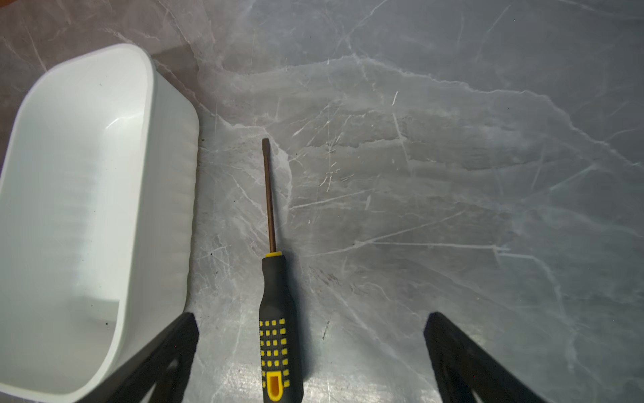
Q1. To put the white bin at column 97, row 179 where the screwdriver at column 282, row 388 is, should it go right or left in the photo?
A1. right

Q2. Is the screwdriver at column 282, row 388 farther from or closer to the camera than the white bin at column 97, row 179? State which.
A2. closer

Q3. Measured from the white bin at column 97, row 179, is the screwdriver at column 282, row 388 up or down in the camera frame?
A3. down

